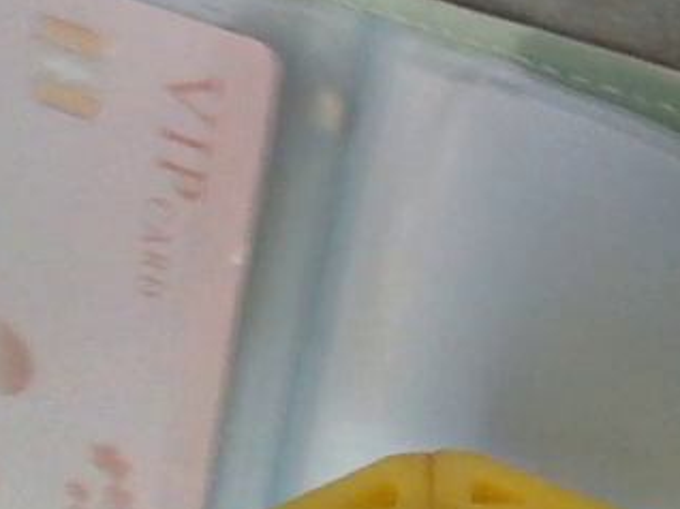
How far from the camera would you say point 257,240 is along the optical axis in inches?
3.98

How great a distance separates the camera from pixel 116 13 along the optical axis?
0.10 meters

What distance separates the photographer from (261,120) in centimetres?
9.6

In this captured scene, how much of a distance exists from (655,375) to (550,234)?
0.02 metres

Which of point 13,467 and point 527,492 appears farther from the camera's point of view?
point 13,467

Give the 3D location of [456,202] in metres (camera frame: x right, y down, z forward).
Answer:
(0.012, -0.006, 0.088)

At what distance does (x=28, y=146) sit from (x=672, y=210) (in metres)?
0.08

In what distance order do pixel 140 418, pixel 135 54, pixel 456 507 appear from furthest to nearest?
pixel 140 418 → pixel 135 54 → pixel 456 507

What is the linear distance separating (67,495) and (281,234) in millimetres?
62

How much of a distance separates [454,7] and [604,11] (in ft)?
0.05

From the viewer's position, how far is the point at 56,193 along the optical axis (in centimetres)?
11.1

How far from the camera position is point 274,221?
10.0 centimetres

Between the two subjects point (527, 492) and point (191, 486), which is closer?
point (527, 492)

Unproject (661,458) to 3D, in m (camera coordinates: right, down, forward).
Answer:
(0.035, 0.022, 0.089)

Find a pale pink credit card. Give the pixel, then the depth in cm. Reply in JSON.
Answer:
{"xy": [58, 289], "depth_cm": 11.7}

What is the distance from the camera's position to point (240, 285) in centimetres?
10.4

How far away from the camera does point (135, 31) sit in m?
0.10

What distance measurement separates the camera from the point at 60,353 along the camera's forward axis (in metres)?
0.12
